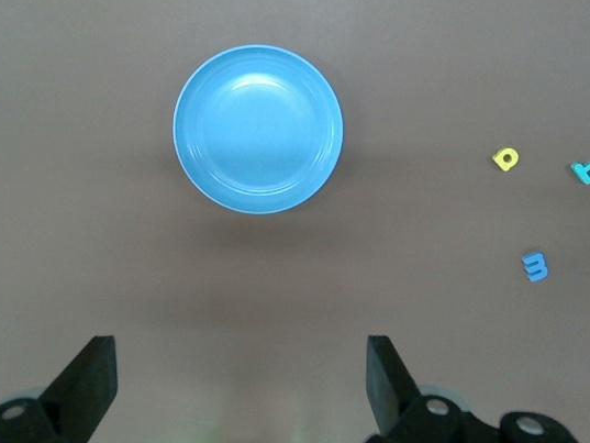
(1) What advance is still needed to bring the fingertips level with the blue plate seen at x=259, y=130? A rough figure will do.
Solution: 0.36 m.
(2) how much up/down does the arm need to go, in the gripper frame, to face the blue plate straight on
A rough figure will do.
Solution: 0.10 m up.
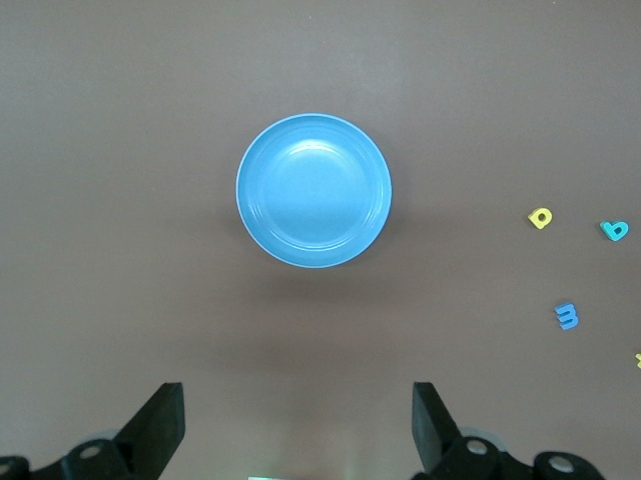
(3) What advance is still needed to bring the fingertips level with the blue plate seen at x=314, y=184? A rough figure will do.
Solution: 0.35 m.
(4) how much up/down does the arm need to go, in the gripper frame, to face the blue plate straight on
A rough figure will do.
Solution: 0.11 m up.
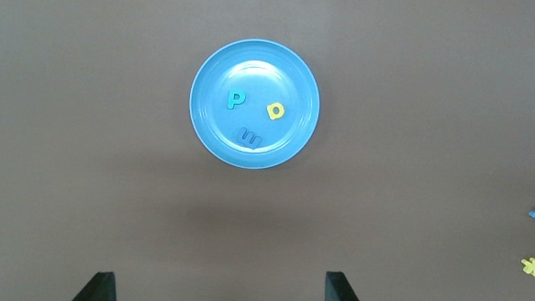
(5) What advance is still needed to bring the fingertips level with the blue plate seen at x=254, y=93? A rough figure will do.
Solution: 0.40 m.
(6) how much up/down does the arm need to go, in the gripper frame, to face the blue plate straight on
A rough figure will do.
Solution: 0.11 m up.
